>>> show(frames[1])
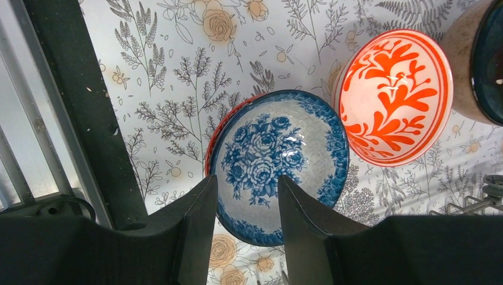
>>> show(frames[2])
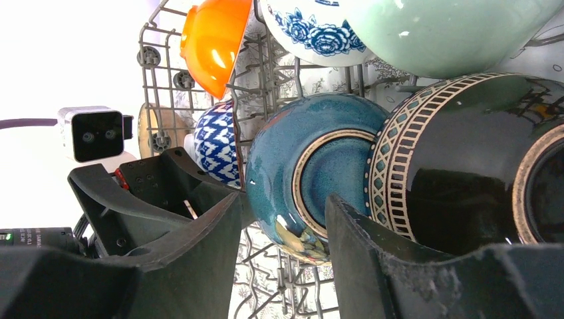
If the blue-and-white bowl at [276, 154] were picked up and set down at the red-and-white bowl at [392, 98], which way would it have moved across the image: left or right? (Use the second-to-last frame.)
Right
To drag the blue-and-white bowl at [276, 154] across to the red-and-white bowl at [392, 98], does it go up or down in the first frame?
Up
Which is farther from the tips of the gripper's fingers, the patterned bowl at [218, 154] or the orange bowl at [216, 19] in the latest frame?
The orange bowl
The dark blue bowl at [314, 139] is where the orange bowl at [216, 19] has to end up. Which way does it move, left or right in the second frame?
Right
